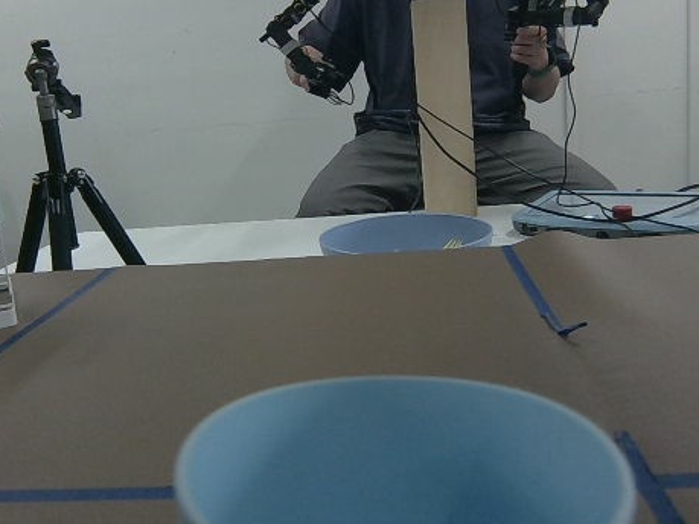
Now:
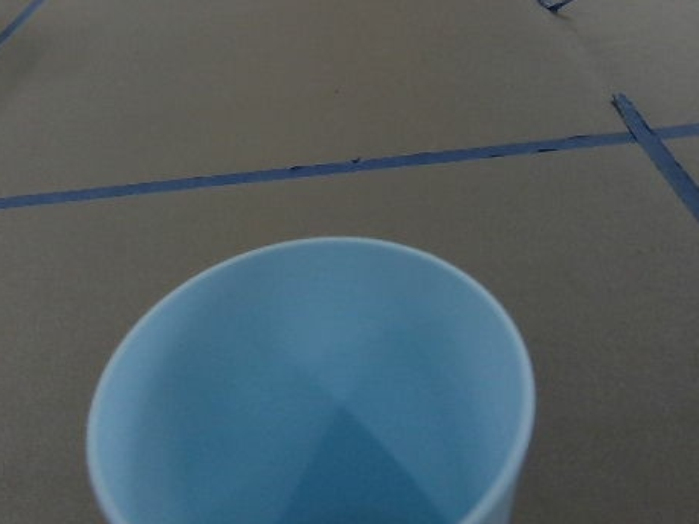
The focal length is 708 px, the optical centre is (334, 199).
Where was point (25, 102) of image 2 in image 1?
[32, 390]
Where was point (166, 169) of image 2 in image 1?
[140, 476]
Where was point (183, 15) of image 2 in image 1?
[207, 314]
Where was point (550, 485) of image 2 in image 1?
out of view
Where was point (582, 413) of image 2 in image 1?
out of view
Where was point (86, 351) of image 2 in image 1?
out of view
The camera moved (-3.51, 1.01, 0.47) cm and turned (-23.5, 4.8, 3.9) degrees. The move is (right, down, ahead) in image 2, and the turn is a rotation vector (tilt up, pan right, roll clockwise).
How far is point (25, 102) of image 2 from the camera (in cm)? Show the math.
In image 1: (32, 390)
Lens distortion: small
With the camera's turn undone = (32, 390) rotated by (23.5, -4.8, -3.9) degrees = (-27, 118)
Parallax in x = -27 - 25 = -52 px
Pixels from centre = -27 - 334 = -361 px
Depth = (focal length × move right - pixels from centre × move ahead) / parallax = (708 × (-3.51) - (-361) × 0.47) / (-52) = (-2485.08 - (-169.67)) / (-52) = -2315.41 / (-52) = 44.5 cm
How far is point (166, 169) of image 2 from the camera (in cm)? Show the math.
In image 1: (140, 476)
Lens distortion: small
With the camera's turn undone = (140, 476) rotated by (23.5, -4.8, -3.9) degrees = (100, 189)
Parallax in x = 100 - 166 = -66 px
Pixels from centre = 100 - 334 = -234 px
Depth = (focal length × move right - pixels from centre × move ahead) / parallax = (708 × (-3.51) - (-234) × 0.47) / (-66) = (-2485.08 - (-109.98)) / (-66) = -2375.1 / (-66) = 36.0 cm
